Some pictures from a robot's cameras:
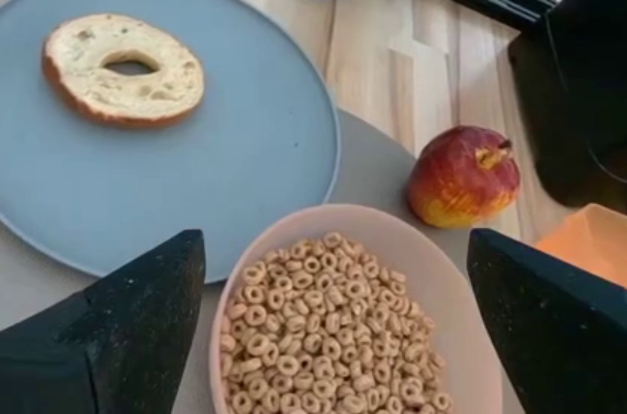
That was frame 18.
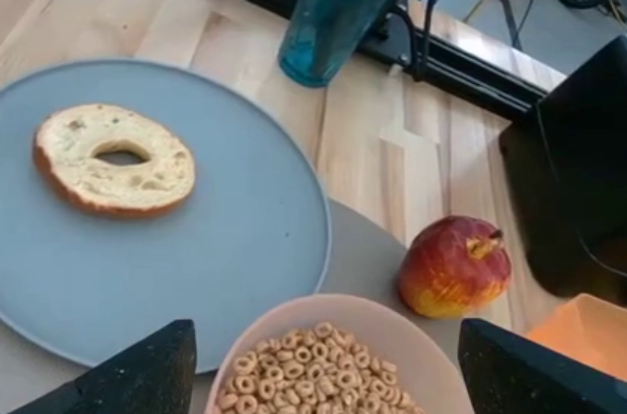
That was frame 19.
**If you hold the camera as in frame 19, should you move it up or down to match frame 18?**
down

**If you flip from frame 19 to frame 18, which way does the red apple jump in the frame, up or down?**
up

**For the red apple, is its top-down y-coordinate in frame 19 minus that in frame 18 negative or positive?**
positive

